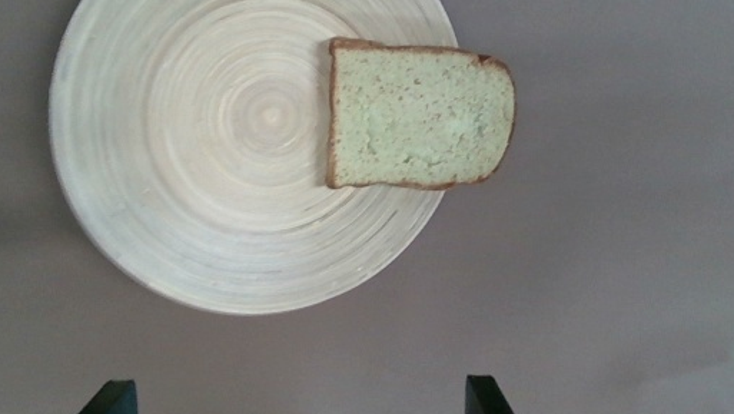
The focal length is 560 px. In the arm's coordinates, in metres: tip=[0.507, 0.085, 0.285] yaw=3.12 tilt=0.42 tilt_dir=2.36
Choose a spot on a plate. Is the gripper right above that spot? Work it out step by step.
Plate: at (189, 99)
Going straight down, the gripper lands at: (207, 131)
Error right in the image: about -0.011 m
Error up in the image: about 0.026 m
Image right, in the arm's axes = (cos(yaw), sin(yaw)) = (cos(3.12), sin(3.12)) = (-1.000, 0.022)
Image up, in the arm's axes = (-sin(yaw), cos(yaw)) = (-0.022, -1.000)
Move = error right * image right + error up * image up = -0.011 * (-1.000, 0.022) + 0.026 * (-0.022, -1.000) = (0.010, -0.026) m
Goal = tip + move = (0.507, 0.085) + (0.010, -0.026) = (0.517, 0.059) m
Distance to move = sqrt(0.010^2 + (-0.026)^2) = 0.028 m
Lined up (within 0.02 m)? 0.028 >= 0.02, so no
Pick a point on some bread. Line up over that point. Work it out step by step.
Bread: at (422, 115)
Going straight down, the gripper lands at: (207, 131)
Error right in the image: about 0.159 m
Error up in the image: about 0.006 m
Image right, in the arm's axes = (cos(yaw), sin(yaw)) = (cos(3.12), sin(3.12)) = (-1.000, 0.022)
Image up, in the arm's axes = (-sin(yaw), cos(yaw)) = (-0.022, -1.000)
Move = error right * image right + error up * image up = 0.159 * (-1.000, 0.022) + 0.006 * (-0.022, -1.000) = (-0.159, -0.003) m
Goal = tip + move = (0.507, 0.085) + (-0.159, -0.003) = (0.348, 0.082) m
Distance to move = sqrt((-0.159)^2 + (-0.003)^2) = 0.159 m
Lined up before the move (within 0.02 m)? 0.159 >= 0.02, so no
